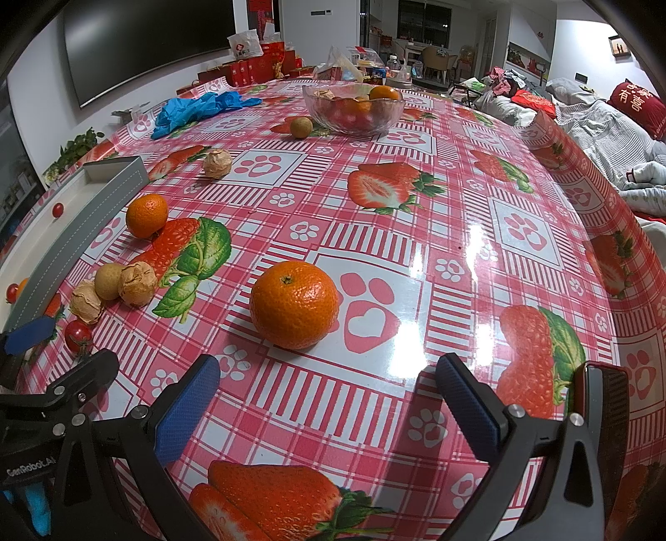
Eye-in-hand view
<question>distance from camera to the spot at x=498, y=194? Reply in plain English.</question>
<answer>The depth of the spot at x=498, y=194 is 200 millimetres.</answer>
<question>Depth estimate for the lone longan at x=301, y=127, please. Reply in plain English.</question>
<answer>The estimated depth of the lone longan at x=301, y=127 from the camera is 242 millimetres.</answer>
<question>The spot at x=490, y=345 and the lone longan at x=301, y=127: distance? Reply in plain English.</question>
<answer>As the crow flies, the spot at x=490, y=345 to the lone longan at x=301, y=127 is 267 millimetres.</answer>
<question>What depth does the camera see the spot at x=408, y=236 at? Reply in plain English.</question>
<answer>The spot at x=408, y=236 is at a depth of 161 millimetres.</answer>
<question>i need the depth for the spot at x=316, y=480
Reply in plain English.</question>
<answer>The spot at x=316, y=480 has a depth from the camera of 81 millimetres.</answer>
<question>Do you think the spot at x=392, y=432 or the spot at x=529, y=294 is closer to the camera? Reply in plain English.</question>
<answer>For the spot at x=392, y=432 versus the spot at x=529, y=294, closer to the camera is the spot at x=392, y=432.</answer>
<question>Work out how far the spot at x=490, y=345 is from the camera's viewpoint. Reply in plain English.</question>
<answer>From the lens, the spot at x=490, y=345 is about 115 millimetres away.</answer>
